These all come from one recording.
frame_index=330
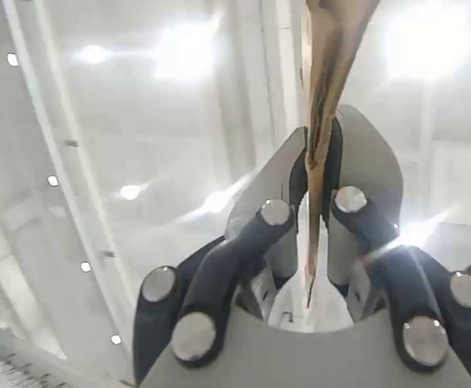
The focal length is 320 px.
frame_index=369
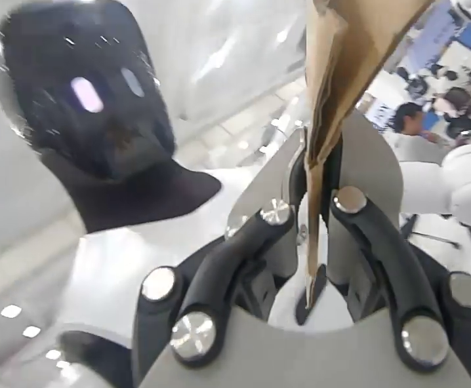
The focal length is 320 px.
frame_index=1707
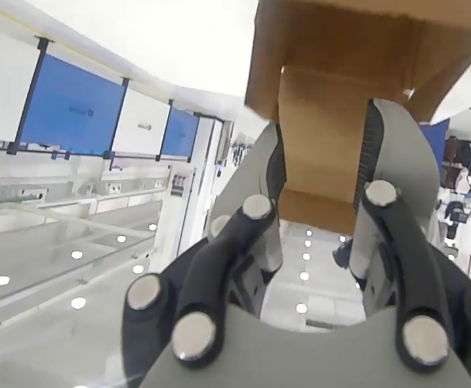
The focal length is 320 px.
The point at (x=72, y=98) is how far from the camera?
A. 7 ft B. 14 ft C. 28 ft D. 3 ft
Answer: B
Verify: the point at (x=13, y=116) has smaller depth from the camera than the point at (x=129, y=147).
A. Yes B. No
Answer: A
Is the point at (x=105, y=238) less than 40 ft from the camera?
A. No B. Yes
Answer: B
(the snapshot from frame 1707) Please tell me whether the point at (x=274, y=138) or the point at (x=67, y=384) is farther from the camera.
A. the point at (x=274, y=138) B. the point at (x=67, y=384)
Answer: B
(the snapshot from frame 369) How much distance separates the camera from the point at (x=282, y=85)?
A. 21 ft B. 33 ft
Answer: A
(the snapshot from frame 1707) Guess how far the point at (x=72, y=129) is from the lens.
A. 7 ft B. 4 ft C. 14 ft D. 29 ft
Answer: C
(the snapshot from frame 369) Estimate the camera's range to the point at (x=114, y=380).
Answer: 1 ft
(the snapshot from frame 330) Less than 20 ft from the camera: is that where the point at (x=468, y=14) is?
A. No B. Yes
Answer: B
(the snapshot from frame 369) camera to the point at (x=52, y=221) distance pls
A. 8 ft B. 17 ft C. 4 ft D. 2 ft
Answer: B
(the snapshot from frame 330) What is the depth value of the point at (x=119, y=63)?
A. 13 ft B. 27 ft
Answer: A
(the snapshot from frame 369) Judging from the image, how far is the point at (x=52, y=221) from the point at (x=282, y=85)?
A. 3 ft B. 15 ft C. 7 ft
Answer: B
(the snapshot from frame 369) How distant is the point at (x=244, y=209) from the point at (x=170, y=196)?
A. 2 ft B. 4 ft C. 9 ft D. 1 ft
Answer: D
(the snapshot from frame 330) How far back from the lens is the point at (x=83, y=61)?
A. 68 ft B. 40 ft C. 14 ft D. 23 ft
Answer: C
